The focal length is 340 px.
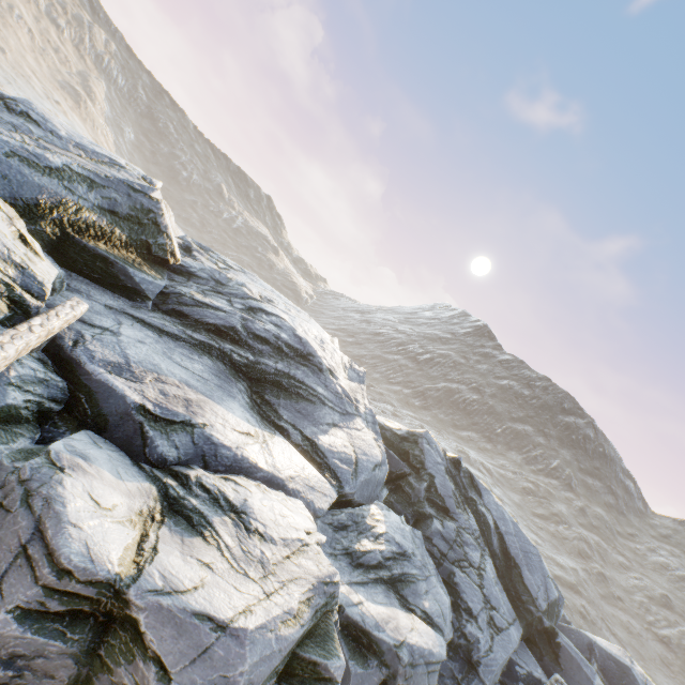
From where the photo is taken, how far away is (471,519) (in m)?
19.9

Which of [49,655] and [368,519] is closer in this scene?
[49,655]

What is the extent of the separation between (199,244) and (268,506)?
680 inches

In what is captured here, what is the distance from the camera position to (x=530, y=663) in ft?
55.9

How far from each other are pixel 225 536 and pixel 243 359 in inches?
316

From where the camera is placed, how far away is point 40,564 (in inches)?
197

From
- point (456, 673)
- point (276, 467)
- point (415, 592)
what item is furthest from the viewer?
point (456, 673)

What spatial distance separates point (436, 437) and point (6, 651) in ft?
213

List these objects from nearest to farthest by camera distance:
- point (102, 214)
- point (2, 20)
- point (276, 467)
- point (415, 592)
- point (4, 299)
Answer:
point (4, 299)
point (276, 467)
point (102, 214)
point (415, 592)
point (2, 20)

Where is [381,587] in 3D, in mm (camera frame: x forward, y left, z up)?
(12305, -1404, -8786)

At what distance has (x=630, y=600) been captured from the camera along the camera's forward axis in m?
50.6

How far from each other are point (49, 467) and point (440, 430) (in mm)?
77638

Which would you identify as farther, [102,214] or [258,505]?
[102,214]

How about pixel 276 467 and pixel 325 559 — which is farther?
pixel 276 467

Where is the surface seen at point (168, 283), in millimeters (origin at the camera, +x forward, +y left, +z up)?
(14883, 7558, 2581)

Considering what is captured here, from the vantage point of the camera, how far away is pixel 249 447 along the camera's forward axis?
1052 cm

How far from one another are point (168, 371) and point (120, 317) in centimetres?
288

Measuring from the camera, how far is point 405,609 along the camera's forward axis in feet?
40.1

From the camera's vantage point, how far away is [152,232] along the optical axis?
14.2 m

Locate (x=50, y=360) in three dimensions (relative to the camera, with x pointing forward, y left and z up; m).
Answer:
(8.88, 7.56, -0.46)

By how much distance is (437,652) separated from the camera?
11117mm

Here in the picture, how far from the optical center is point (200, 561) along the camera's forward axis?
632 centimetres

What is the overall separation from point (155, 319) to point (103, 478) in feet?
23.0
